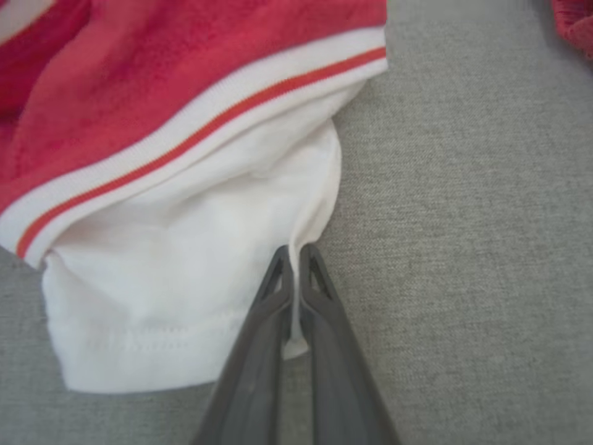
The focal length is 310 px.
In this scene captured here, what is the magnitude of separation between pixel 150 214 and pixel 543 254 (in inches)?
5.52

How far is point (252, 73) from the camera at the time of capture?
0.10m

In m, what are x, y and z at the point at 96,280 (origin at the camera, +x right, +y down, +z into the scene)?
(-0.064, 0.019, 0.096)

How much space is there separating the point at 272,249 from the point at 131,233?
0.05m

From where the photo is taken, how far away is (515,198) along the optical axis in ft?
0.37

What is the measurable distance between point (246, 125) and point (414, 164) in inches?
2.66

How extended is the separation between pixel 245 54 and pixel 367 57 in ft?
0.15

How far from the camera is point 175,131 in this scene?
0.11 metres

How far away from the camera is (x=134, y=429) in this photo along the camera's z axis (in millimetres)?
93

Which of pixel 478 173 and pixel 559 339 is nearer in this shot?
pixel 559 339

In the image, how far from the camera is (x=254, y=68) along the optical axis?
105 mm

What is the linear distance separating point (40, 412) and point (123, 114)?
4.20 inches

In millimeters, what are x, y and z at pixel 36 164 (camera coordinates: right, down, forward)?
(-88, -20, 104)

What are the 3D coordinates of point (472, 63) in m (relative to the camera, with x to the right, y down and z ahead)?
(0.084, -0.076, 0.144)

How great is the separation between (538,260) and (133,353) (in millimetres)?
140

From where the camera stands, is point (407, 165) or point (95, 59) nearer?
point (95, 59)

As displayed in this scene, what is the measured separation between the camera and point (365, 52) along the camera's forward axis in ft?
0.38

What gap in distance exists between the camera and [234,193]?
0.11 m

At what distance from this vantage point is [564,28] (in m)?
0.14

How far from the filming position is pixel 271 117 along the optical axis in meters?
0.11
